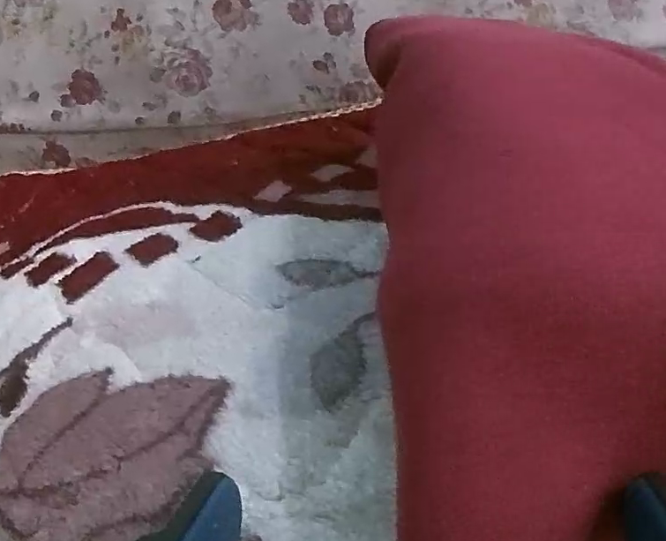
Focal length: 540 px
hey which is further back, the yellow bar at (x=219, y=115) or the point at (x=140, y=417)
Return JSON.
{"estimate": null}
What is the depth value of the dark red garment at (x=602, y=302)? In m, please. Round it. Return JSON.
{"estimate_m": 0.11}
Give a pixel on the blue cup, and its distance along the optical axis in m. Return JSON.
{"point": null, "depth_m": null}
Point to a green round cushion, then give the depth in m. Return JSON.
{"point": null, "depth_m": null}
